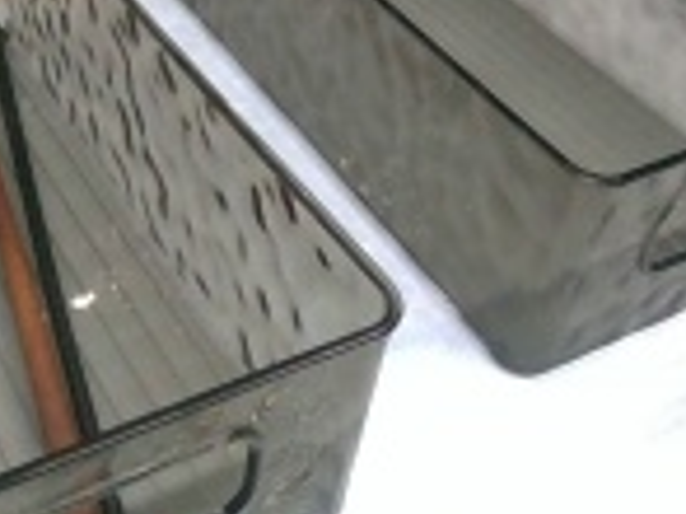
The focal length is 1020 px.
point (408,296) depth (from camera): 32.3 centimeters
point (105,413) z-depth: 27.2 centimeters
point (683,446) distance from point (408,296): 9.1 centimeters
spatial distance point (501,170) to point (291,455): 10.5 centimeters
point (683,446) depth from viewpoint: 29.7 centimeters
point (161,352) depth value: 29.1 centimeters
